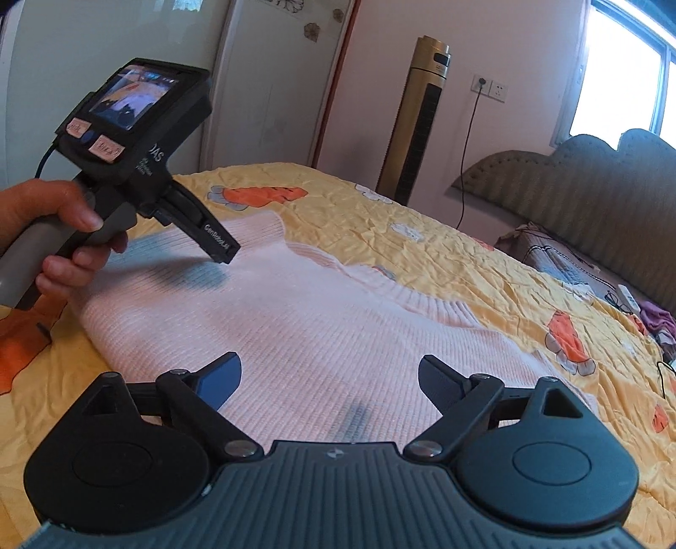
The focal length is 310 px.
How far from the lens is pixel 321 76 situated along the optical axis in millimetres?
1290

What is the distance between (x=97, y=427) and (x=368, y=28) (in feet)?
5.75

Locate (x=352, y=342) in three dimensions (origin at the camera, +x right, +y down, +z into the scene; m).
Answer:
(0.016, 0.049, 0.251)

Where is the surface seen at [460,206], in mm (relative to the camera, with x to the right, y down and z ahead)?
(601, -360, 1375)

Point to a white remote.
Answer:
(627, 298)

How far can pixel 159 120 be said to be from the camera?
0.13 meters

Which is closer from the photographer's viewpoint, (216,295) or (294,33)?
(216,295)

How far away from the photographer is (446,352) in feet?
0.90

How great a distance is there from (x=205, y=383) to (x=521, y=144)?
153.2 centimetres

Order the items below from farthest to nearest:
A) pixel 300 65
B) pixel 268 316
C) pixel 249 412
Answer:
pixel 300 65
pixel 268 316
pixel 249 412

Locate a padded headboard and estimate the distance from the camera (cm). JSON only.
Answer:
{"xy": [592, 186], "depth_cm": 102.3}

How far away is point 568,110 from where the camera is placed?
3.217ft

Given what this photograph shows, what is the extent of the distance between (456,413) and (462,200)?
1.37 metres

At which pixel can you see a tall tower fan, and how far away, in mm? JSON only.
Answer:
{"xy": [416, 118], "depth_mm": 904}

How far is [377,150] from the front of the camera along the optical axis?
1.46 metres

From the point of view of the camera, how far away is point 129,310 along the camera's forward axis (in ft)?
0.65

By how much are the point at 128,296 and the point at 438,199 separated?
1.43m

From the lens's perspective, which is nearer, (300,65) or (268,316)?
(268,316)

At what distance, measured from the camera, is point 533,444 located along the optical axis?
5.1 cm

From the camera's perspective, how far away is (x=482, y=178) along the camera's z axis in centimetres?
126.7
